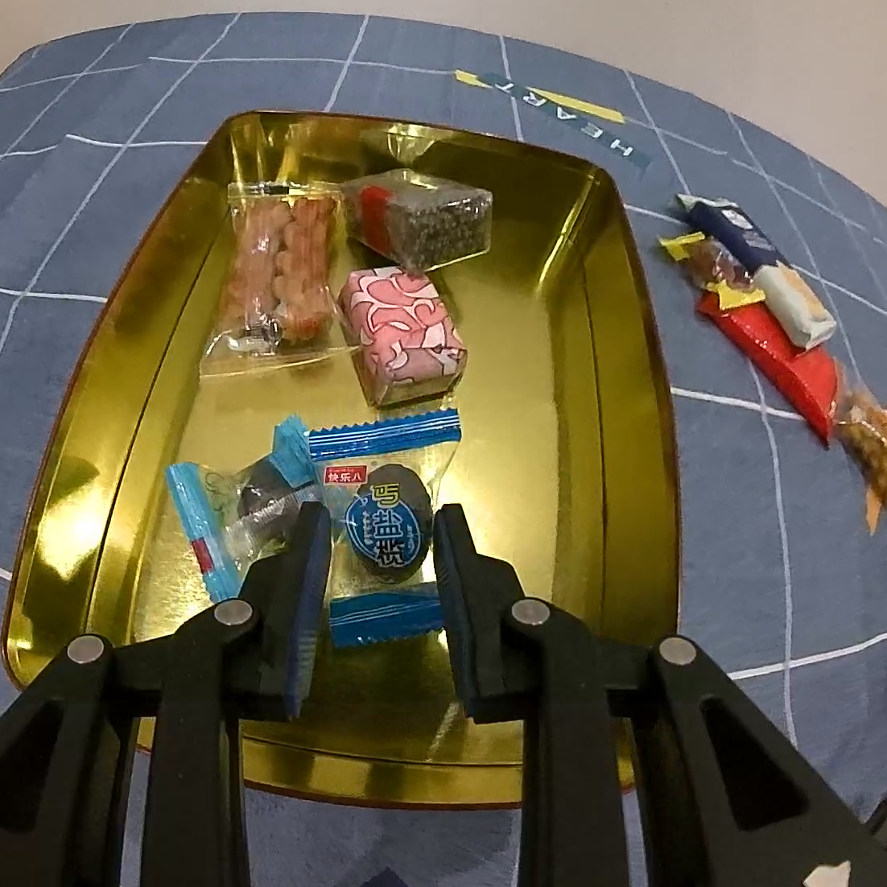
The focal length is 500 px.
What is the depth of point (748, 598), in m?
0.154
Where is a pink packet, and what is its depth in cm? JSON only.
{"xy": [410, 356], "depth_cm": 16.7}
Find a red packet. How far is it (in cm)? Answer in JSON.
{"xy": [803, 377], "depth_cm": 19.3}
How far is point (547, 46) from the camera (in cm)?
37.0
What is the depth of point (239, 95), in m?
0.289
